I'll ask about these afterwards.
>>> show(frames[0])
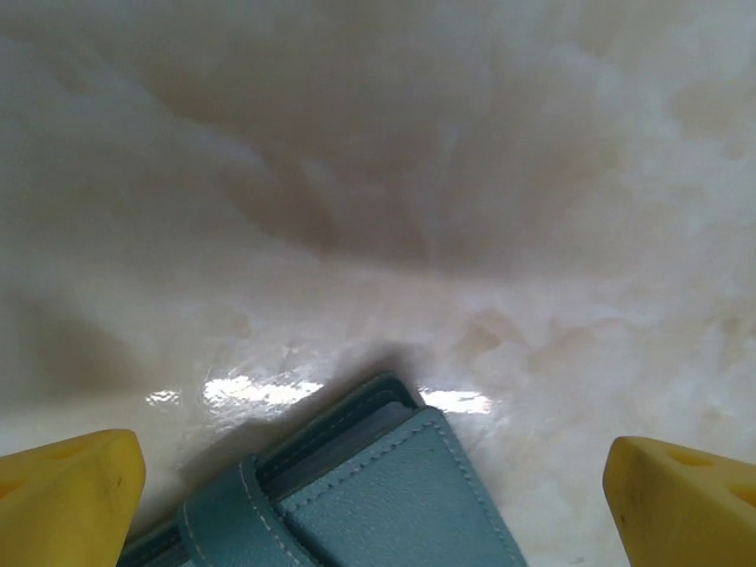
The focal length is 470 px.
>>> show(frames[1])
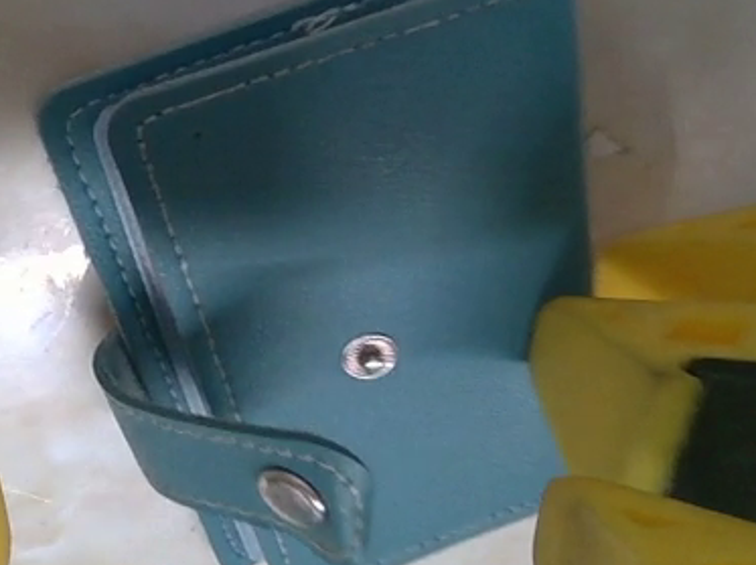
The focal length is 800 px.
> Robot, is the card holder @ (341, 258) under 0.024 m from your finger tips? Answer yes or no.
No
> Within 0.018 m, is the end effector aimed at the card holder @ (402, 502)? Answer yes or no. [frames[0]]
No
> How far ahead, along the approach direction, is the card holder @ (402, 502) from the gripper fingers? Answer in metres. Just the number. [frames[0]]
0.012
